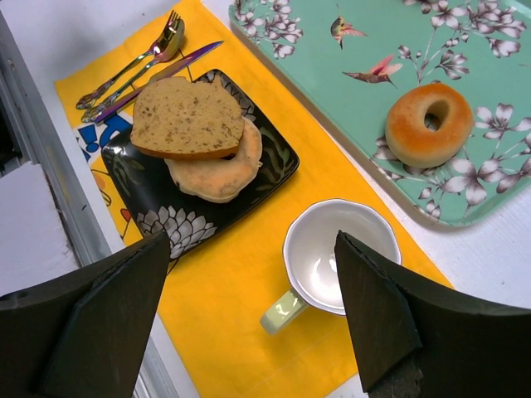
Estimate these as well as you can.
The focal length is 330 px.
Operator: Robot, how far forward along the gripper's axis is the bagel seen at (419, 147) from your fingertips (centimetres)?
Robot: 17 cm
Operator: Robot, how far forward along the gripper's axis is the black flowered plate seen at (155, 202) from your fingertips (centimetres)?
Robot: 16 cm
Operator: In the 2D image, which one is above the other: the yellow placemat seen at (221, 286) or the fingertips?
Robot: the fingertips
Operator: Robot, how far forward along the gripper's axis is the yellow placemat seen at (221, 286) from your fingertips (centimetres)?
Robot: 7 cm
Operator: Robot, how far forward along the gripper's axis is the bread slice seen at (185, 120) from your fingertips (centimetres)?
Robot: 19 cm
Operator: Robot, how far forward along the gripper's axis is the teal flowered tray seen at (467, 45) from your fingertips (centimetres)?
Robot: 33 cm
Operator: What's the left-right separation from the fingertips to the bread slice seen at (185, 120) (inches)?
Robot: 3 in left
